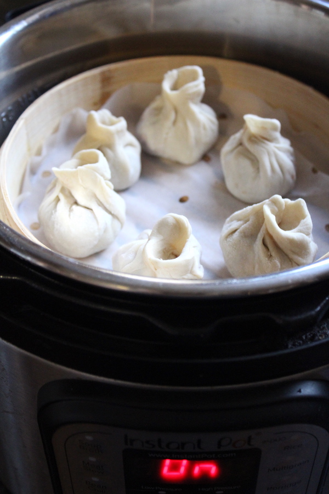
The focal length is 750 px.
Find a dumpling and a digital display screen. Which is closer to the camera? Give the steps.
Dumpling: pixel (81, 206), depth ≈ 44.0 cm
Digital display screen: pixel (188, 470), depth ≈ 34.6 cm
Depths: 34.6 < 44.0
Answer: digital display screen
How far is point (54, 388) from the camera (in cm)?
33.1
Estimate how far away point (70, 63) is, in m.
0.510
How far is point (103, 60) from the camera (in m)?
0.523
